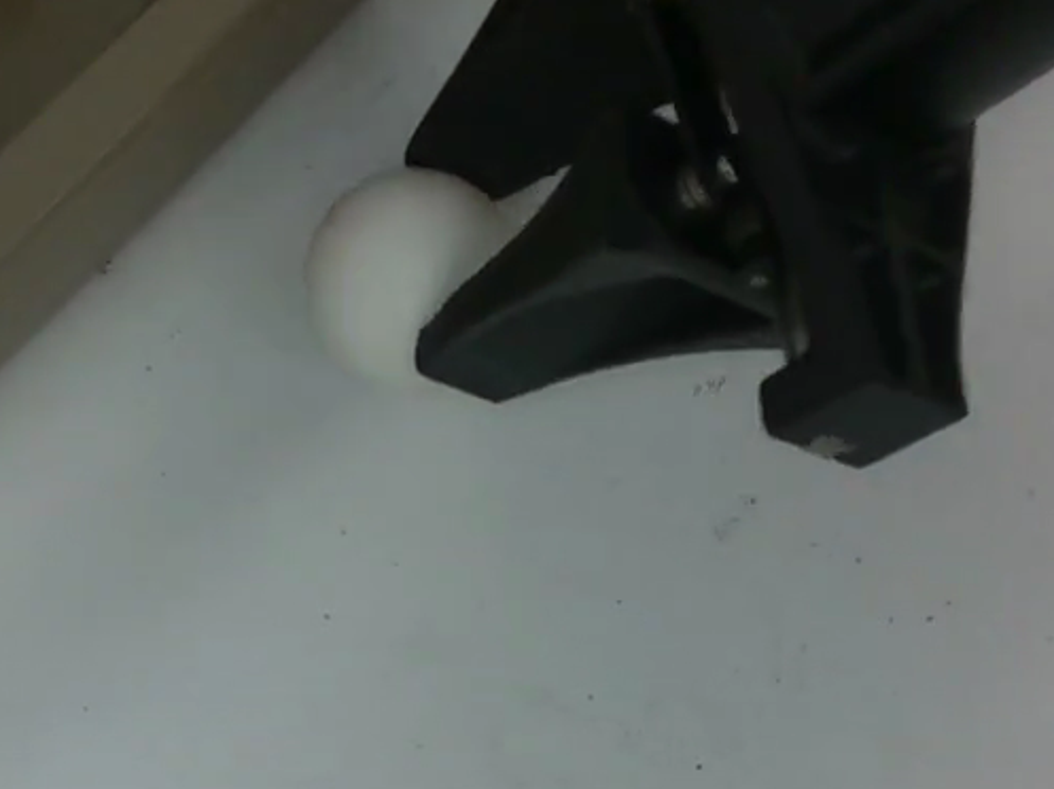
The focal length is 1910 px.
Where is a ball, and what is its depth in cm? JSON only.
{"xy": [387, 270], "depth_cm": 35.6}
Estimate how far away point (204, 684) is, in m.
0.379
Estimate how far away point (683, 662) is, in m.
0.377
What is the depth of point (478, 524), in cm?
38.9
